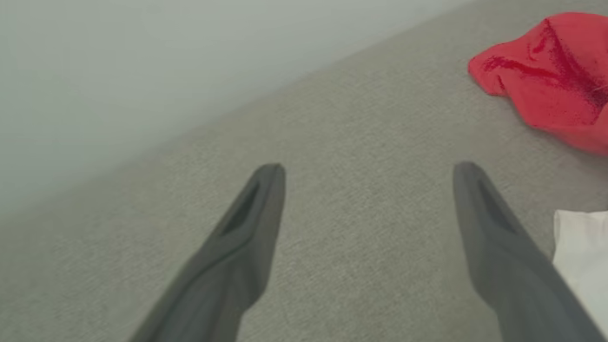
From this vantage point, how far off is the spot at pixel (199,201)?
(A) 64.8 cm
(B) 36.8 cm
(B) 36.8 cm
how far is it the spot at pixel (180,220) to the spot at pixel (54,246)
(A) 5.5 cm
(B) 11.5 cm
(B) 11.5 cm
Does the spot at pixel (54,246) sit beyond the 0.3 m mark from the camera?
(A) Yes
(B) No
(A) Yes
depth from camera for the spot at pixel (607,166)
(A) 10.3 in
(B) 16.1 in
(A) 10.3 in
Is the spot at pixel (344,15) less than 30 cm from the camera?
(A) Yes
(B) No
(B) No
